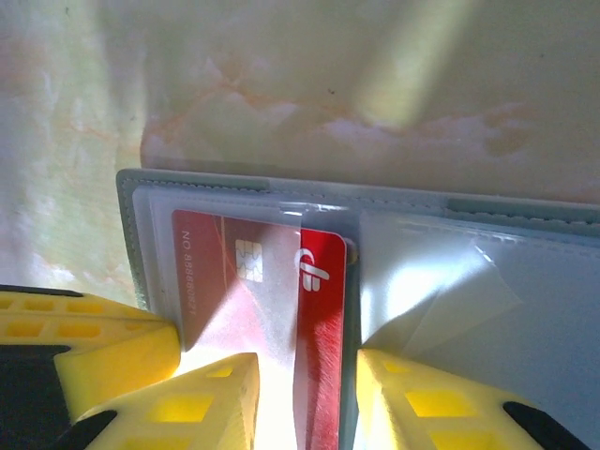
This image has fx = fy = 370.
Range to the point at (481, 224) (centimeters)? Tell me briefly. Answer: Seen from the camera, the point at (481, 224) lies at a depth of 7.8 cm.
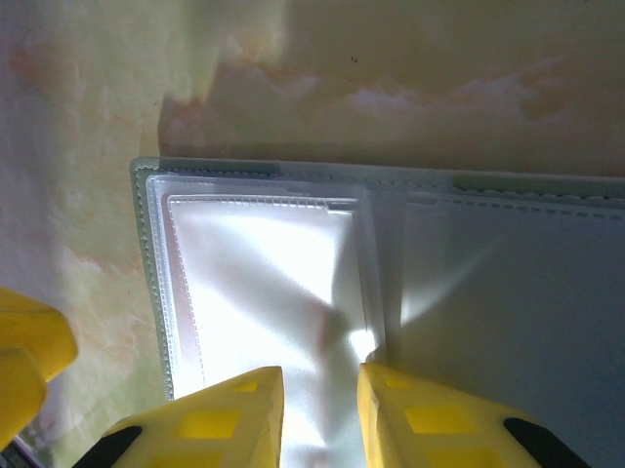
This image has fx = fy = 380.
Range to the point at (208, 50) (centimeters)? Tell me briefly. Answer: Seen from the camera, the point at (208, 50) lies at a depth of 10.3 cm.
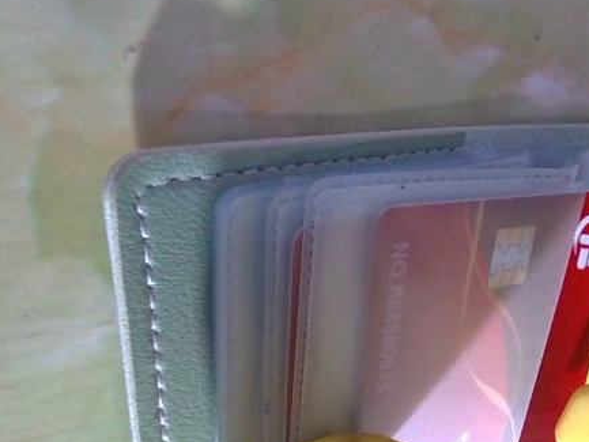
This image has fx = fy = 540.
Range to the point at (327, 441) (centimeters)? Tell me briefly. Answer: Seen from the camera, the point at (327, 441) lies at a depth of 8.3 cm.
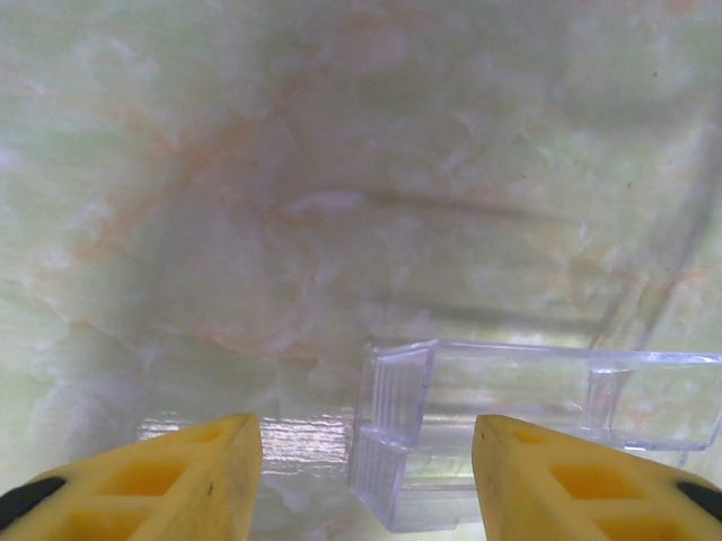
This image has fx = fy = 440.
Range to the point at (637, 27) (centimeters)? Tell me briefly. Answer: Seen from the camera, the point at (637, 27) lies at a depth of 18.4 cm.
